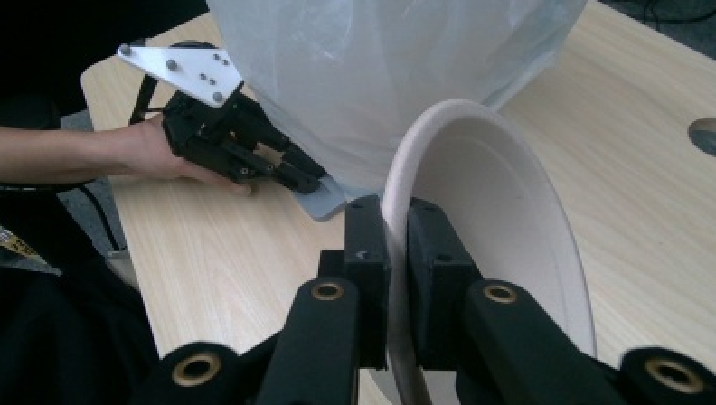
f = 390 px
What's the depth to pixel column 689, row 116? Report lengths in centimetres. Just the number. 37.4
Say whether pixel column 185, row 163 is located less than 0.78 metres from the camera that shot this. yes
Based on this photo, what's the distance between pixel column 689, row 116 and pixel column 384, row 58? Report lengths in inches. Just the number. 14.2
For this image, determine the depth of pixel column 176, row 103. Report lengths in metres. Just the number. 0.306
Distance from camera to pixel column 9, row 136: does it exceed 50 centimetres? no
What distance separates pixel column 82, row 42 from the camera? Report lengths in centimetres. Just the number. 109.0
